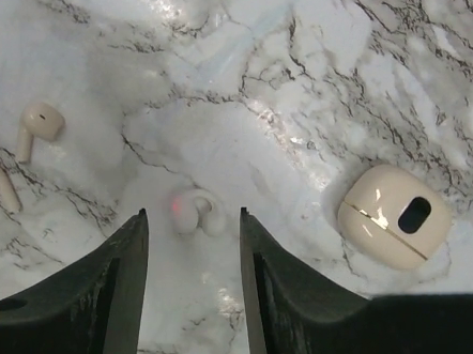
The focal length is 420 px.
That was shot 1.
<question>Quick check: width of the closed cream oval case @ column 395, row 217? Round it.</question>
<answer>The closed cream oval case @ column 395, row 217: about 2 in.</answer>
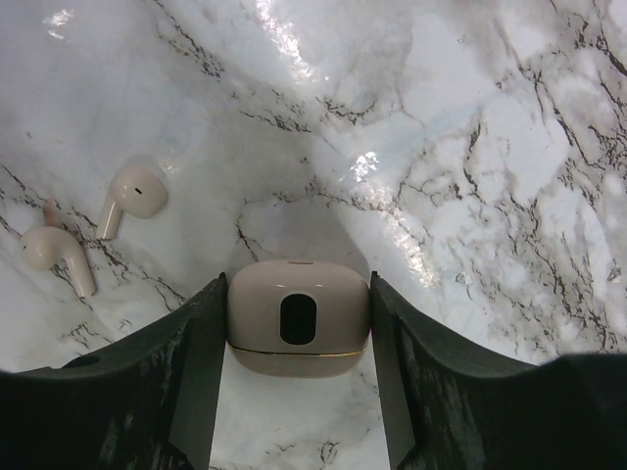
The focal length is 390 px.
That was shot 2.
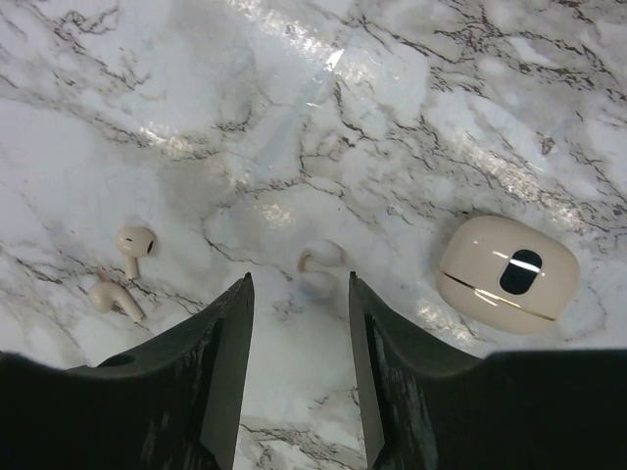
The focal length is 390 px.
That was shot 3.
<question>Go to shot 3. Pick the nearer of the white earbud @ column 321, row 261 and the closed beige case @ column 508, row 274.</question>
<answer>The closed beige case, it seems.</answer>
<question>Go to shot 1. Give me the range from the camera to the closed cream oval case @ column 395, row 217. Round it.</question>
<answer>The camera is 8 in from the closed cream oval case @ column 395, row 217.</answer>
